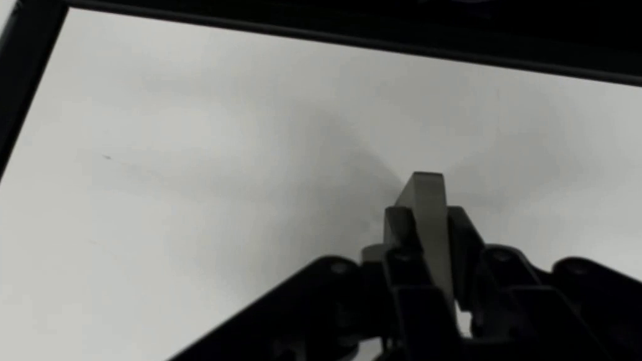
Could you estimate how far the surface at (451, 202) is from the camera? Report lengths in cm. Return JSON.
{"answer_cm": 22.7}
In terms of distance from the camera, does the surface at (580, 69) exceed the surface at (18, 291)? Return JSON.
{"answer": true}
Depth to the surface at (152, 88), please. Report lengths in cm. Return JSON.
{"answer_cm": 24.9}
distance the surface at (451, 202) and the surface at (18, 291)
Report lengths in cm. Return JSON.
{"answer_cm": 20.2}
I'm trying to figure out if the surface at (19, 116) or the surface at (82, 344) is closer to the camera. Which? Return JSON.
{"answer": "surface at (82, 344)"}
Let me know the depth of the surface at (197, 236). Report lengths in cm. Return JSON.
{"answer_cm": 21.6}
